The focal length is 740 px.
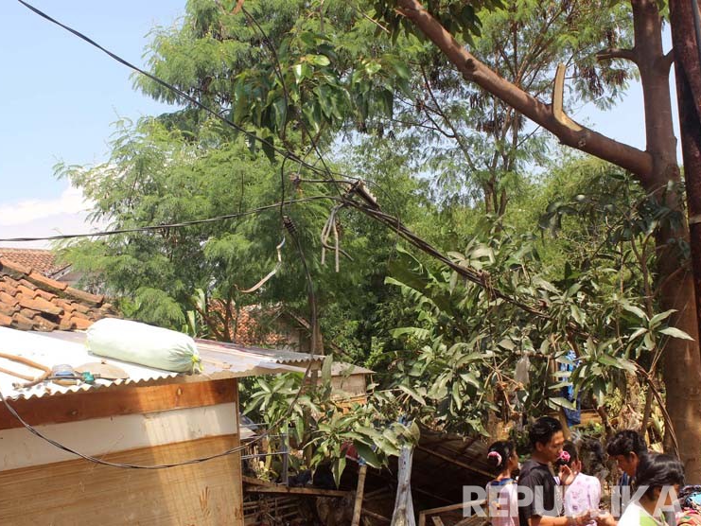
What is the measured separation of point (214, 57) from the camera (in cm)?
1549

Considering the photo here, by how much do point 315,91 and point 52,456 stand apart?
297 centimetres

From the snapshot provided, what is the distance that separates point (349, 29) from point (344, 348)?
673 centimetres

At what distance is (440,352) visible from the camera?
20.6ft

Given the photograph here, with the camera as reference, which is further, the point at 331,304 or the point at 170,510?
the point at 331,304

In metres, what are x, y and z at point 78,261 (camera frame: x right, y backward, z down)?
(-4.59, -12.49, -0.02)

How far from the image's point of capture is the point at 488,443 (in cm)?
860

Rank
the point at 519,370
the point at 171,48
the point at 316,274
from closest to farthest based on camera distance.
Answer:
the point at 519,370, the point at 316,274, the point at 171,48

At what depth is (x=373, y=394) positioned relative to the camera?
5879 millimetres

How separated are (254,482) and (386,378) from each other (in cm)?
317

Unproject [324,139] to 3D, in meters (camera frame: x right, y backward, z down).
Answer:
(-0.52, -14.67, -2.44)

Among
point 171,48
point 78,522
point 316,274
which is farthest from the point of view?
point 171,48

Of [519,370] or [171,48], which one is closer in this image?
[519,370]

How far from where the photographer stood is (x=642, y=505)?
10.8 ft

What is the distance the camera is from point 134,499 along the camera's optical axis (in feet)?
16.6

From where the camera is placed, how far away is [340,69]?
14.2 metres

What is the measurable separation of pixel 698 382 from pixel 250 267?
7.59 m

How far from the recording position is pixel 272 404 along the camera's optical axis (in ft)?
18.7

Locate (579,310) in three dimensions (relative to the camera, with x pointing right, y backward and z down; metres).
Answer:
(1.69, -5.48, 0.35)

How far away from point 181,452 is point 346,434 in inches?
47.5

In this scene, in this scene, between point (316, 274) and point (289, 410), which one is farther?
point (316, 274)

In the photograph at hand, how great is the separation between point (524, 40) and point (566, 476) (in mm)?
13042

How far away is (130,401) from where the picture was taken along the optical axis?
5.08 metres
